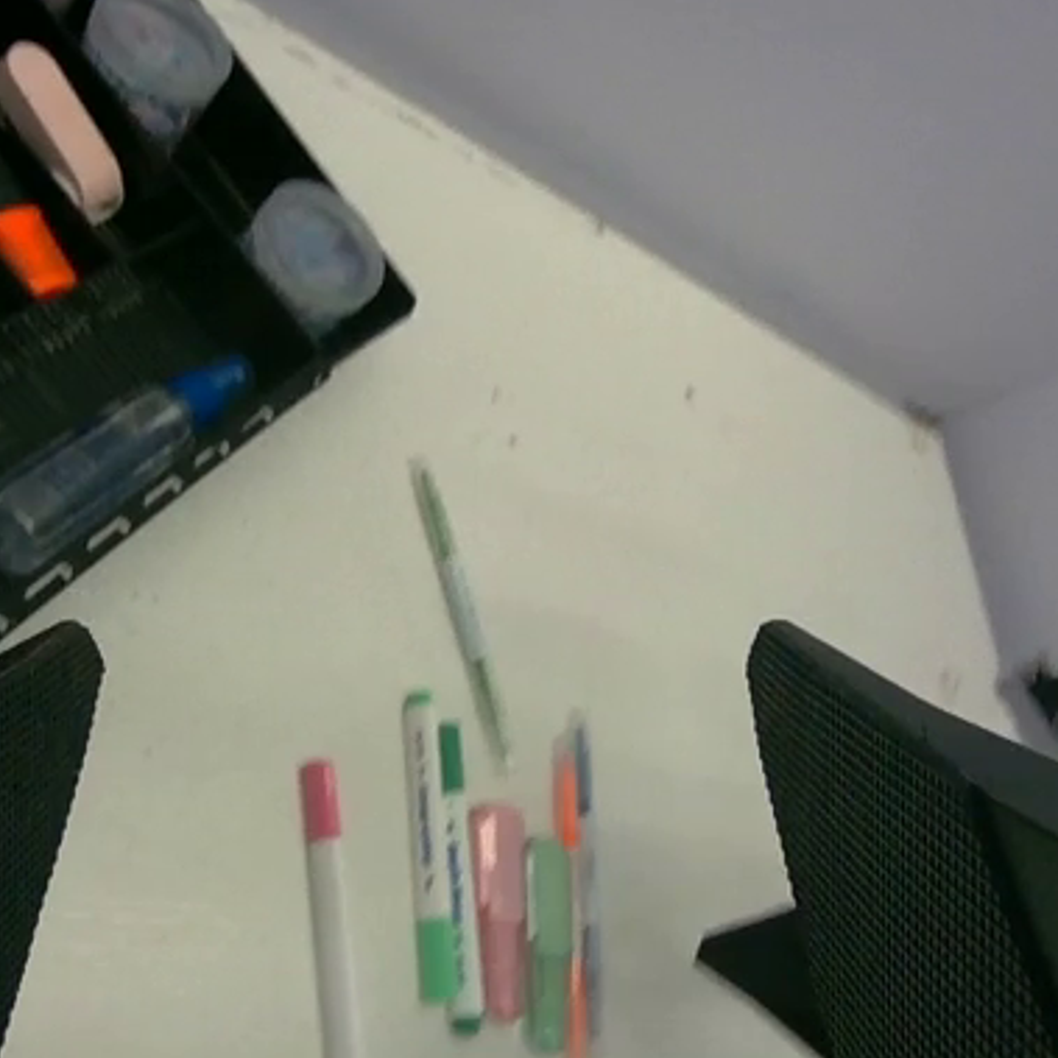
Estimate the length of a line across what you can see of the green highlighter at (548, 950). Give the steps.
True size ~ 8.4 cm
Edge pixels: (548, 838), (548, 1051)
Size in the image = 1051 - 838 = 213 px
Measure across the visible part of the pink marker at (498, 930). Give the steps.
True size ~ 8.4 cm
Edge pixels: (498, 805), (498, 1020)
Size in the image = 1020 - 805 = 215 px
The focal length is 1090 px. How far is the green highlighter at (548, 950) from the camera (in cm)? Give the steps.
Depth = focal length * true size / size in the image = 1090 * 8.4 / 213 = 43.0 cm
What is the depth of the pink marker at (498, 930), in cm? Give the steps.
Depth = focal length * true size / size in the image = 1090 * 8.4 / 215 = 42.6 cm
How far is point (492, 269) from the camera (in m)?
0.63
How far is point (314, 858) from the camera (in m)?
0.41
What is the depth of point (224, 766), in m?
0.40
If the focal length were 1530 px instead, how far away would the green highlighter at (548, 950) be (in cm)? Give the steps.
Depth = focal length * true size / size in the image = 1530 * 8.4 / 213 = 60.3 cm
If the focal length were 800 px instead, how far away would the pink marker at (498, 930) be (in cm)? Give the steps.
Depth = focal length * true size / size in the image = 800 * 8.4 / 215 = 31.3 cm
